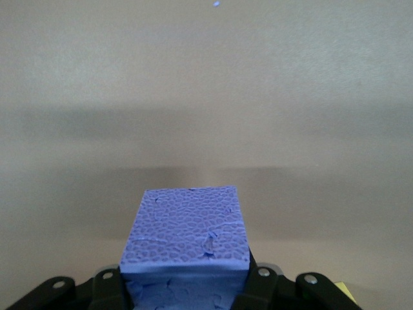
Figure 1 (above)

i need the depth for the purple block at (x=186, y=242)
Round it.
About 12 centimeters.
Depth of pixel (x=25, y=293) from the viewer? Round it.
About 30 centimeters.
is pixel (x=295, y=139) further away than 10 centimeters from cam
Yes.
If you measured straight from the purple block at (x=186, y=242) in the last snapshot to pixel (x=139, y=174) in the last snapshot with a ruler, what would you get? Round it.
About 15 centimeters.
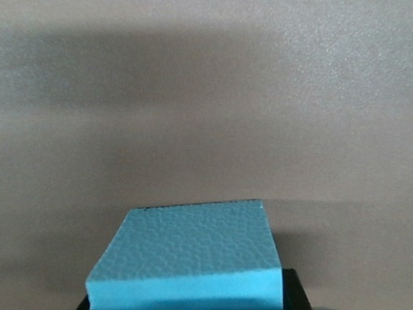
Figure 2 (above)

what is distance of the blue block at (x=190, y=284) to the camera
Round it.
About 11 centimeters.
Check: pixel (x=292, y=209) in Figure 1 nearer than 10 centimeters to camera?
No.
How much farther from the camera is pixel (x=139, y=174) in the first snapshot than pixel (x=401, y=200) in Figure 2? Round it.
9 centimeters.
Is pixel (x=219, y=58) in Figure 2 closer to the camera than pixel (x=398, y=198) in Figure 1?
Yes.
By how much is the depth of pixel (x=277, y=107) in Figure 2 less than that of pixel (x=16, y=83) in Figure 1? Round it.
8 centimeters.
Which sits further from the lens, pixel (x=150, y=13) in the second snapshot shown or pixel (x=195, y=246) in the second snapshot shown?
Pixel (x=150, y=13) in the second snapshot shown.
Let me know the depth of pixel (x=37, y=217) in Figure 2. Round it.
About 17 centimeters.
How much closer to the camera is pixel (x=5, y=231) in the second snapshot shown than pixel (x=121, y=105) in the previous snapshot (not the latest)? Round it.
6 centimeters.
